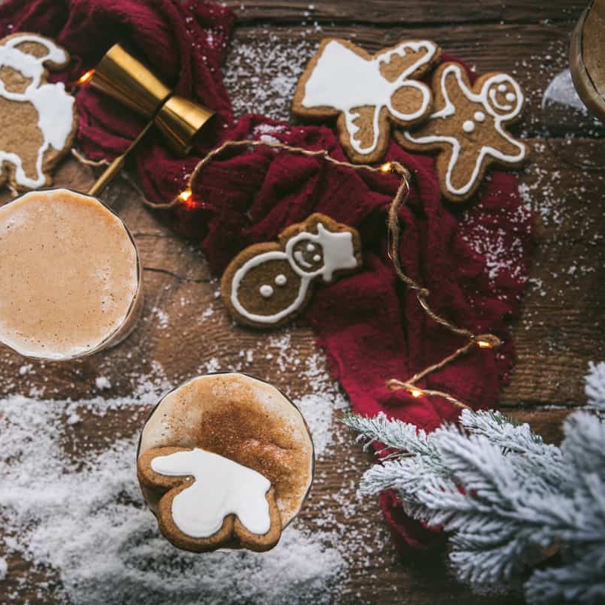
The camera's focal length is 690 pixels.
Along the viewing direction, how far away is the cookie with white icing at pixel (15, 112)? Report lengths in mm.
356 millimeters.
Need depth of the glass rim at pixel (106, 337) from the camera. Report lengths in mm.
313 millimeters.
For this image, determine the depth of the gold cocktail jigger at pixel (146, 104). Report lengths in mm.
346 millimeters.
